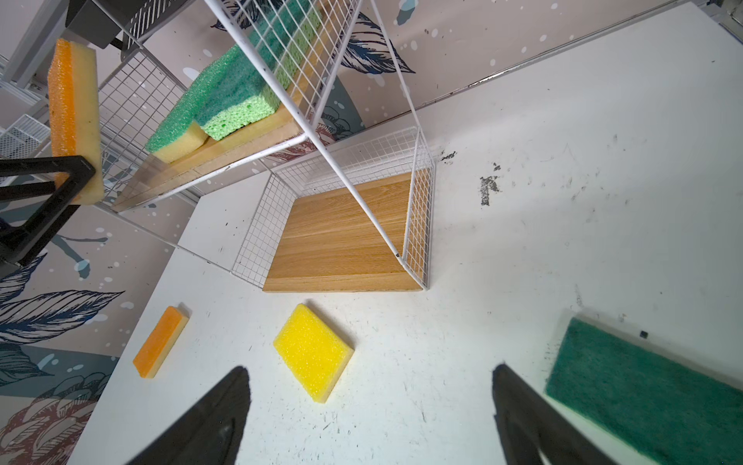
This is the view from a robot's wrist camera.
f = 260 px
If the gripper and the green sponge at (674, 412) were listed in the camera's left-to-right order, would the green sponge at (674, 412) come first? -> No.
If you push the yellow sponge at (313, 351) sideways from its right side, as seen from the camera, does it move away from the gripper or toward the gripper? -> Away from the gripper.
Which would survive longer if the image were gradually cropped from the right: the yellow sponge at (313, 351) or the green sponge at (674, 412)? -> The yellow sponge.
